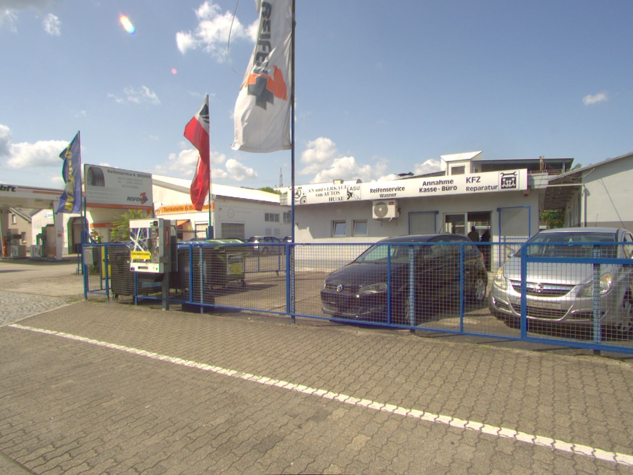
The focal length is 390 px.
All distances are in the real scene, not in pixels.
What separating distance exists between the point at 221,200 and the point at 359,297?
26056 mm

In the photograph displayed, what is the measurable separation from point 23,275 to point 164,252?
13326 mm

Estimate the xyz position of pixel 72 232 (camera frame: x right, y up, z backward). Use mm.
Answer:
(-26129, 533, -40965)

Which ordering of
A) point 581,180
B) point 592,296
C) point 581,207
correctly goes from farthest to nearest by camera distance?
point 581,207
point 581,180
point 592,296

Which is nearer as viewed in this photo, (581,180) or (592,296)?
(592,296)

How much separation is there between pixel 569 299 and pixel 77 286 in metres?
13.0

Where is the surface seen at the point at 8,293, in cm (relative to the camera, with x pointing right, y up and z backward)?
(-845, -147, -1040)

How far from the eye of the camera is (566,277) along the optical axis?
524cm

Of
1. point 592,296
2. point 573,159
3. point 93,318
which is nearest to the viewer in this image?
point 592,296

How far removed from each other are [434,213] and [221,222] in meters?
20.0

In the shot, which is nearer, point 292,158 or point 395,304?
point 395,304

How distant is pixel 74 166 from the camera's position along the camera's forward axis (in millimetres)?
17109

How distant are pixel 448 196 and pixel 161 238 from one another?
33.8 feet

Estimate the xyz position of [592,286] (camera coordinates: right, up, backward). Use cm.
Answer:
(351, -60, -504)

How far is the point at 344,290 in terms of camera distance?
6415 millimetres

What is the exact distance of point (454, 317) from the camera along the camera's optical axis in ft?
22.1

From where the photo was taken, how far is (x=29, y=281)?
13750 millimetres

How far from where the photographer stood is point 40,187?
2633 centimetres

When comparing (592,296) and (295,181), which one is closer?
(592,296)

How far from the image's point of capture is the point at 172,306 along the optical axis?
8558 millimetres

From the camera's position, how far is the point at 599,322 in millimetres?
4295

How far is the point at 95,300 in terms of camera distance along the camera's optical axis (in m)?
9.02

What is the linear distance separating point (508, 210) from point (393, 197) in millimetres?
3836
